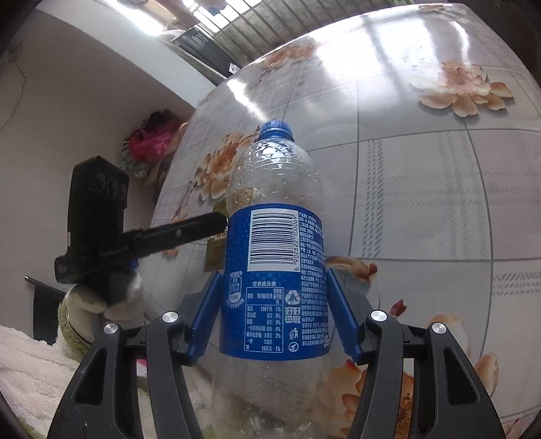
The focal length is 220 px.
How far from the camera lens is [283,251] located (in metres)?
0.100

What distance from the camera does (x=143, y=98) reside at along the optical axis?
3.114ft

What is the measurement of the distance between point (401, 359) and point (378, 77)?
0.837 feet

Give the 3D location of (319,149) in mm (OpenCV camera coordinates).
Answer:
(46, -67, 195)

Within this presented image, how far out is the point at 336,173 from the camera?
17.3cm

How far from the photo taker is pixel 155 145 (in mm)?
1058

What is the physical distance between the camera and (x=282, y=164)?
4.91 inches

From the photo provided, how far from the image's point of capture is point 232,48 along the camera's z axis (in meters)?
1.841

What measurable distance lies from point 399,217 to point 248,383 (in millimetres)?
177

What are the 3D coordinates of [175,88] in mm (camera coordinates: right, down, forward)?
(-542, -740, 961)

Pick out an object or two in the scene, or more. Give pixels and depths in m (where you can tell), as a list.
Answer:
- empty Pepsi bottle [274, 257]: 0.098 m
- pink bag [152, 139]: 1.049 m
- white towel [36, 370]

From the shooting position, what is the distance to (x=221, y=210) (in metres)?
0.258

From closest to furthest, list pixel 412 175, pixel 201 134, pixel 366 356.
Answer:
1. pixel 366 356
2. pixel 412 175
3. pixel 201 134

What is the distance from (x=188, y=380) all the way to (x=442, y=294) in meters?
0.262

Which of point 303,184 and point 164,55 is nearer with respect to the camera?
point 303,184

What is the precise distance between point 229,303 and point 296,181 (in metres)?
0.075

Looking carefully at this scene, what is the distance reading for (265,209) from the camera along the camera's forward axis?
109 mm

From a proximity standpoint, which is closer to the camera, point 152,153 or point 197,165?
point 197,165
